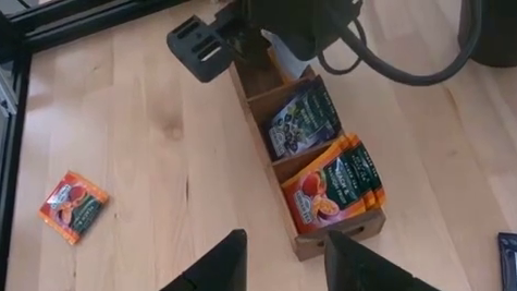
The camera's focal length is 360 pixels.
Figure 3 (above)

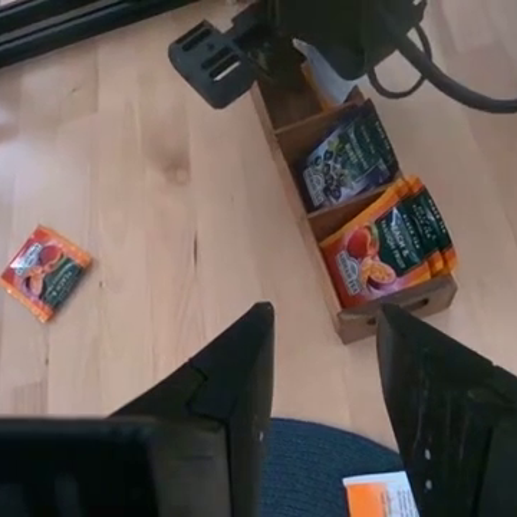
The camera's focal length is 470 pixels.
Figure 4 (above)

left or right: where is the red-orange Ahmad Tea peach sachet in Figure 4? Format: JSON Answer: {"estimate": "left"}
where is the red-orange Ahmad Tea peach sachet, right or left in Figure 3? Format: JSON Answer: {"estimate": "left"}
